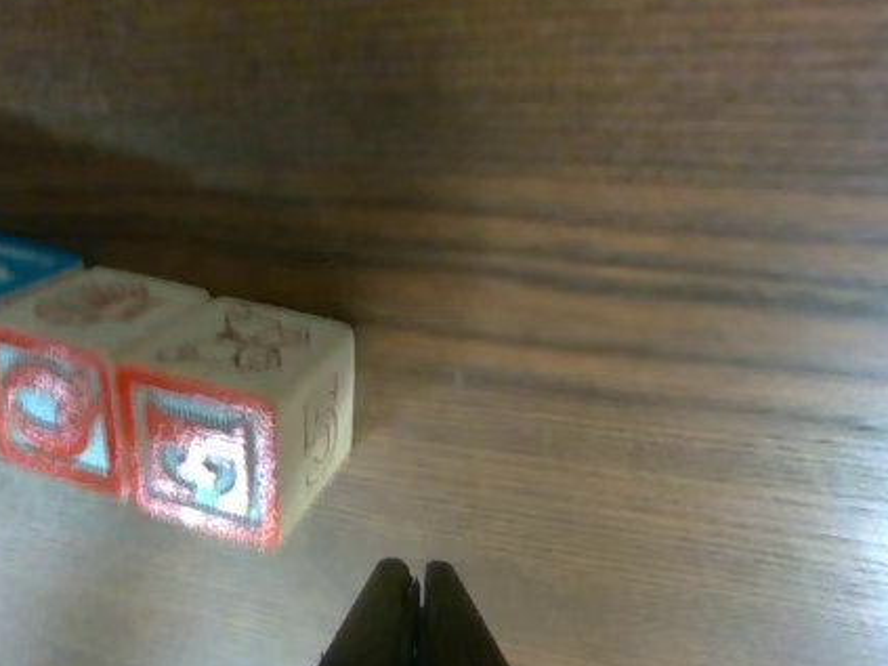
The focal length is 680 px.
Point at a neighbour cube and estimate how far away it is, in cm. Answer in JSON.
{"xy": [51, 339], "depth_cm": 11.3}
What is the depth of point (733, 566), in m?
0.121
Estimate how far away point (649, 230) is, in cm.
10.4
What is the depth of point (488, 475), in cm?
13.1
